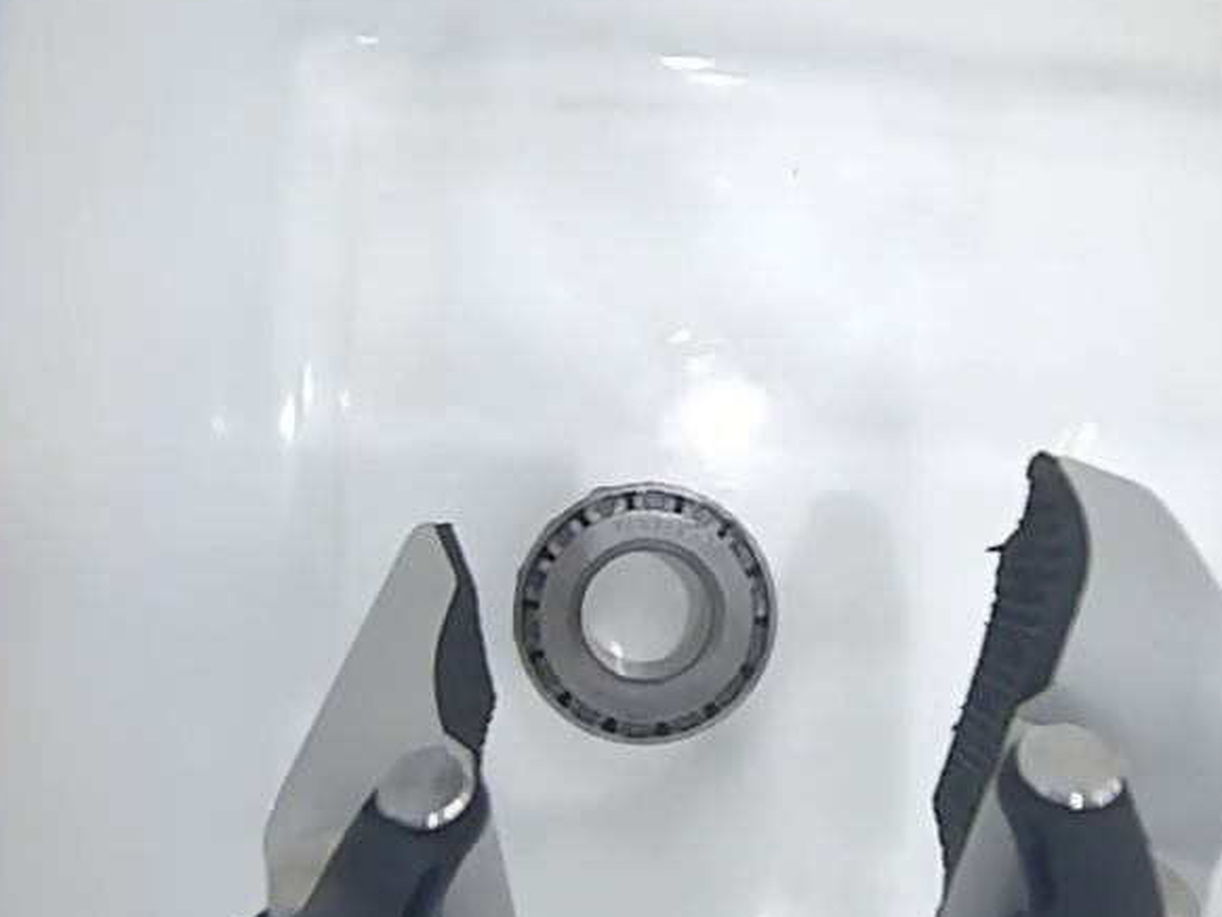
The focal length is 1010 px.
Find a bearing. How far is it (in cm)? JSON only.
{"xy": [644, 619], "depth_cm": 15.4}
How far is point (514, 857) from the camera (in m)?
0.161
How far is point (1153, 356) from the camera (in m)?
0.167
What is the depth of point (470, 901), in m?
0.083
